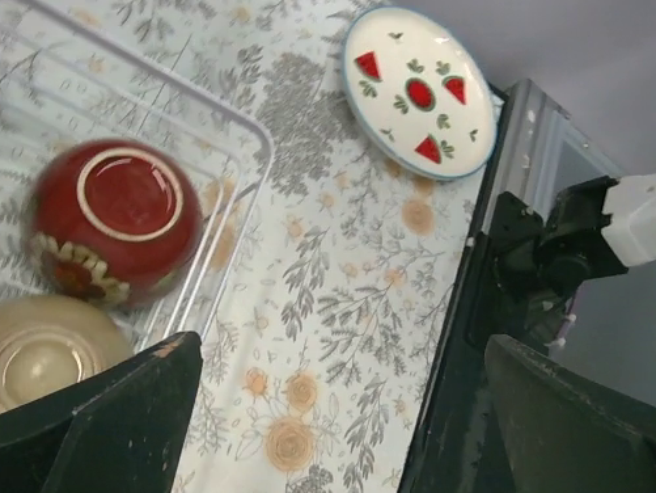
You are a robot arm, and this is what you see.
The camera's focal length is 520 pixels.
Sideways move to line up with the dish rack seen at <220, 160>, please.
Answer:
Left by 10.7 centimeters.
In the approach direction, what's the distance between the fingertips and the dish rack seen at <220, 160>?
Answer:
About 27.4 centimeters.
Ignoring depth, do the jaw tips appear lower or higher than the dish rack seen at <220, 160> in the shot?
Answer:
Lower.
